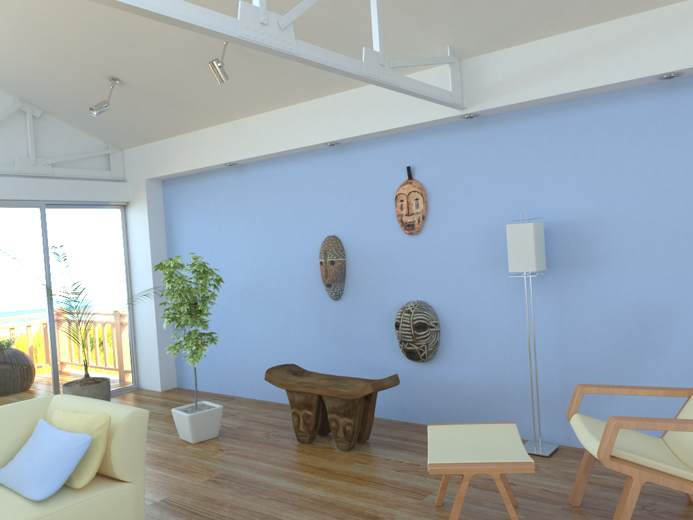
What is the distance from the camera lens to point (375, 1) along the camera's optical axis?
3178 millimetres

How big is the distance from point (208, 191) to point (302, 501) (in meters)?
3.45

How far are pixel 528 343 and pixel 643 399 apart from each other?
0.75 m

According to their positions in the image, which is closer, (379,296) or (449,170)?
(449,170)

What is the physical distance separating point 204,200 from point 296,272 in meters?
1.38

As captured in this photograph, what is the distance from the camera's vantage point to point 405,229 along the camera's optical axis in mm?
4485

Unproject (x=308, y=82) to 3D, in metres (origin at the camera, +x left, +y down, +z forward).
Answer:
(0.28, -1.33, 4.51)

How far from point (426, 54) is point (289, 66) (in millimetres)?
1023

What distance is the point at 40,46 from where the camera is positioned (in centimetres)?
462

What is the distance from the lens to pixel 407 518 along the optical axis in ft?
9.90

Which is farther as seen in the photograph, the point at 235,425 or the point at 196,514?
the point at 235,425

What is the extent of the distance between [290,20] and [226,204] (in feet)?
10.7

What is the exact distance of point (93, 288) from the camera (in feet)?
20.1

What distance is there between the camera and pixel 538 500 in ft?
10.2

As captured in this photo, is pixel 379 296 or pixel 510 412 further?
pixel 379 296

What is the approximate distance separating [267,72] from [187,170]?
170 cm

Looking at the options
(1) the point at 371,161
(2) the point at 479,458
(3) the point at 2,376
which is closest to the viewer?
(2) the point at 479,458

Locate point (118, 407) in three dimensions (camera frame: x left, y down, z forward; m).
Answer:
(1.15, 0.74, 3.02)

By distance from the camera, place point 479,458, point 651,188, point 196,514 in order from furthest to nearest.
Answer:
point 651,188
point 196,514
point 479,458

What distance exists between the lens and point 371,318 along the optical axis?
477 cm

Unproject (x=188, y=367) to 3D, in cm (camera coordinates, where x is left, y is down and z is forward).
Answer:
(164, 112, 624)

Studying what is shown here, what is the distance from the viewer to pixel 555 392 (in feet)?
12.8

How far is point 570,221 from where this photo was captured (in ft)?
12.4
